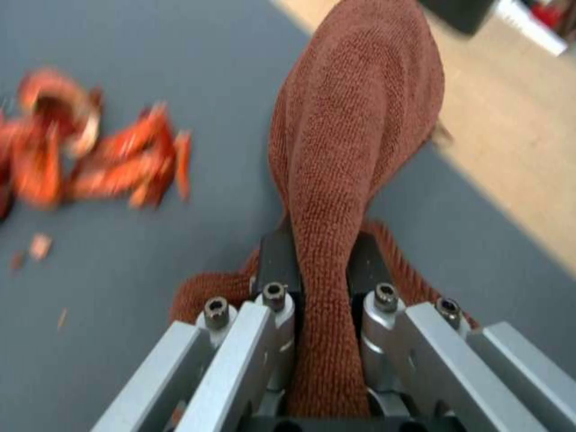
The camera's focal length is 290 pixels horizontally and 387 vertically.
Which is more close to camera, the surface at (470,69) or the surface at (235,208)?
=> the surface at (235,208)
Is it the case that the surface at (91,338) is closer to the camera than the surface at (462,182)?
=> yes
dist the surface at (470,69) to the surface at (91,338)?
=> 14.1 inches
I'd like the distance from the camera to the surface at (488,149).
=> 9.6 inches
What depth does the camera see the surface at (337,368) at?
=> 3.4 inches
